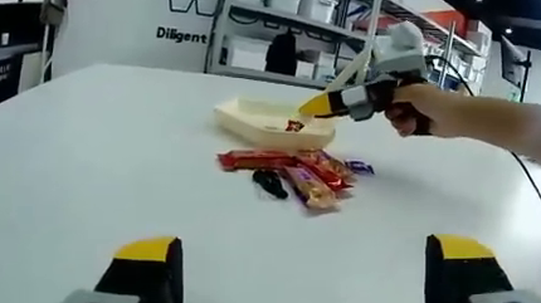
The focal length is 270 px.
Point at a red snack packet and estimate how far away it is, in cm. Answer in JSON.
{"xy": [237, 160], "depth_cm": 28.9}
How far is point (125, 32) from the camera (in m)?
2.04
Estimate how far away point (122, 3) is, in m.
1.92
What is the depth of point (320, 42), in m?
2.92
